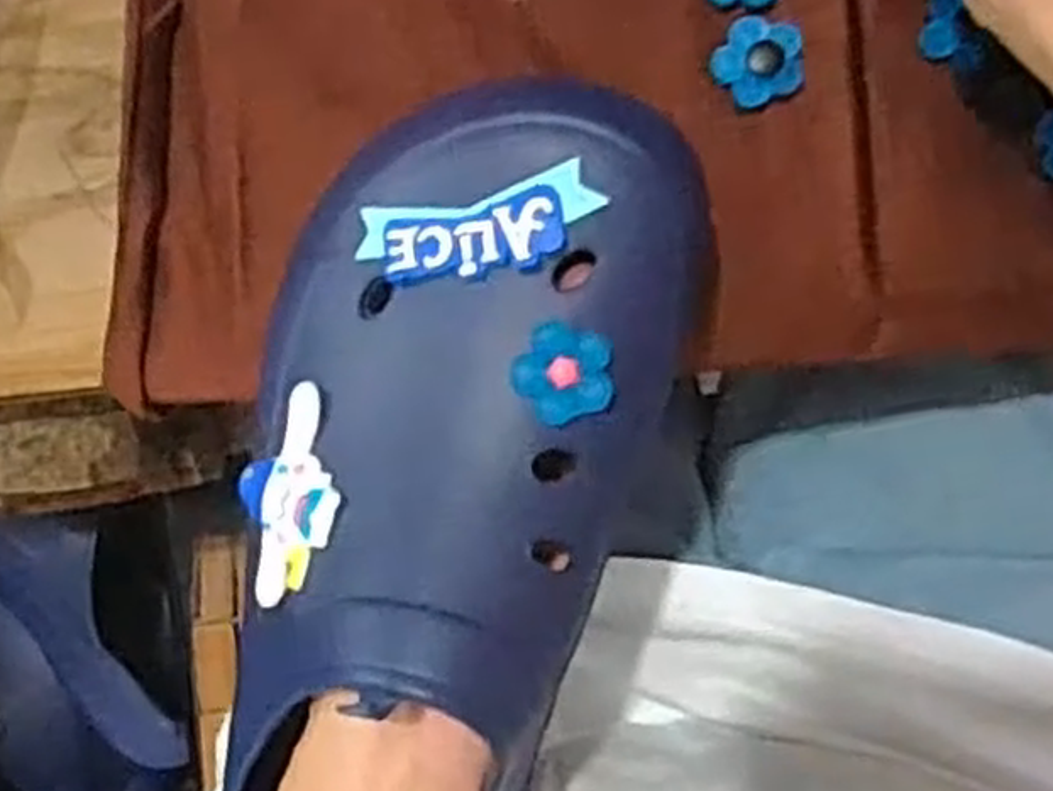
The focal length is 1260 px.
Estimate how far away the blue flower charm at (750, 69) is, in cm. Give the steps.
Edges: (756, 14), (756, 111)
True size ≈ 2.8 cm
Size in the image = 111 - 14 = 97 px
Depth = focal length * true size / size in the image = 1260 * 2.8 / 97 = 36.4 cm
